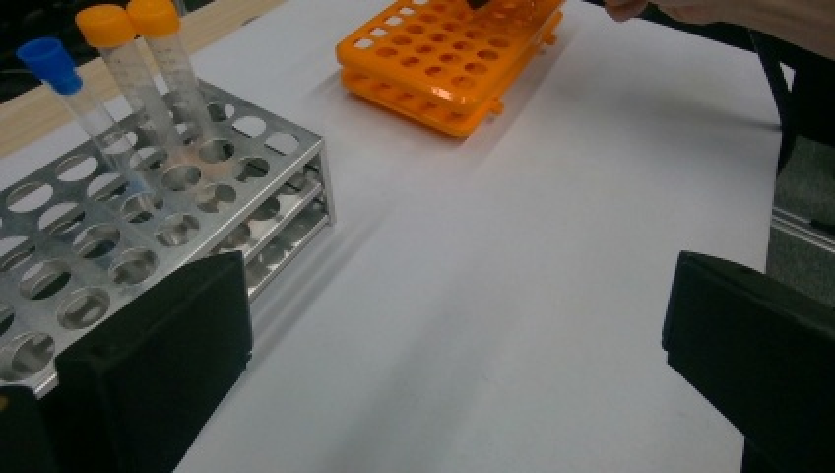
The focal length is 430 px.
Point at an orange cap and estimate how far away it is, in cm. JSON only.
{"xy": [152, 24], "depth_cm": 20.2}
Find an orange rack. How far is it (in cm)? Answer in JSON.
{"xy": [434, 60], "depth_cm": 33.2}
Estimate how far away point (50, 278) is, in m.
0.177
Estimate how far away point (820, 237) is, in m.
1.172
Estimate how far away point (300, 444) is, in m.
0.212
